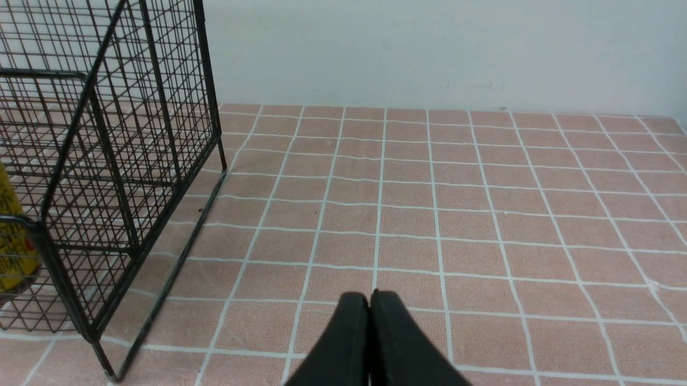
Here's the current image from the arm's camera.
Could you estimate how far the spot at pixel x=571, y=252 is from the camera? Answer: The estimated depth of the spot at pixel x=571, y=252 from the camera is 390 mm.
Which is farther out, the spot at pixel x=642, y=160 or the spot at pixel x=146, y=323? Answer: Of the spot at pixel x=642, y=160 and the spot at pixel x=146, y=323, the more remote from the camera is the spot at pixel x=642, y=160.
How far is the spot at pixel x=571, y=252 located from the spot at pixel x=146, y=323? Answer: The estimated distance from the spot at pixel x=146, y=323 to the spot at pixel x=571, y=252 is 321 mm.
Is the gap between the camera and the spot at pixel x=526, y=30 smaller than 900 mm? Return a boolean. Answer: true
